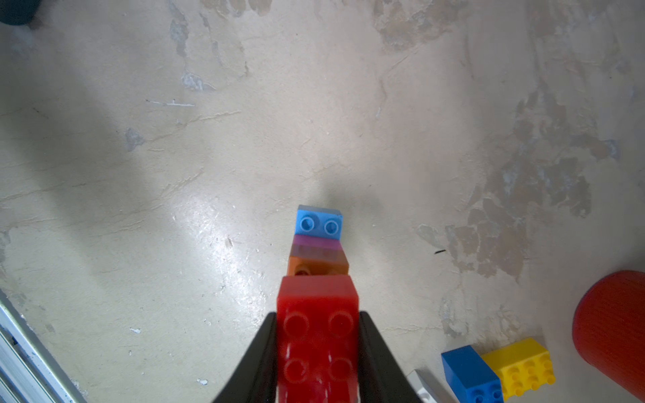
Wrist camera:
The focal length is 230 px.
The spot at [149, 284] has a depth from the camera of 21.4 cm.
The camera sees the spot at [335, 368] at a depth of 8.0 cm.
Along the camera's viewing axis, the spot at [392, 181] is 21.2 cm out.
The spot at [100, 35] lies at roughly 18.6 cm from the camera.
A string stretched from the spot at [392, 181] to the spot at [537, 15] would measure 18.7 cm.
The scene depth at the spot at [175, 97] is 19.4 cm.
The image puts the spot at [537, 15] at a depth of 20.2 cm.
